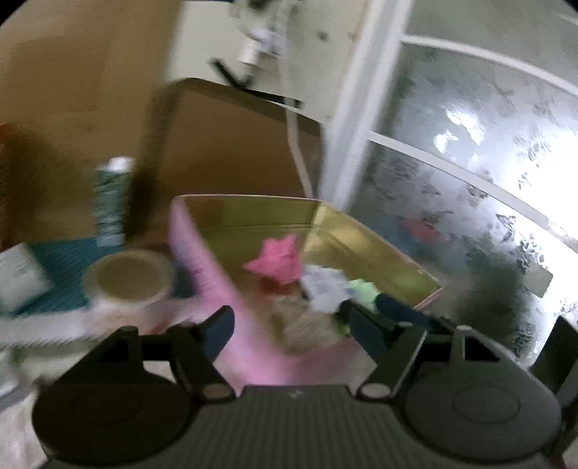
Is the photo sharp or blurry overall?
Blurry
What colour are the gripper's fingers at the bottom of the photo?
The gripper's fingers are black.
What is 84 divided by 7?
84 divided by 7 is 12.
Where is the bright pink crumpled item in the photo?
It is inside the open container in the middle of the view.
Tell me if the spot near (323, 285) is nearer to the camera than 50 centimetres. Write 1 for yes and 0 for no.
1
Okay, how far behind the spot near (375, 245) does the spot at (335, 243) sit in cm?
6.9
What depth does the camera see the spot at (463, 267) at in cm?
44.2
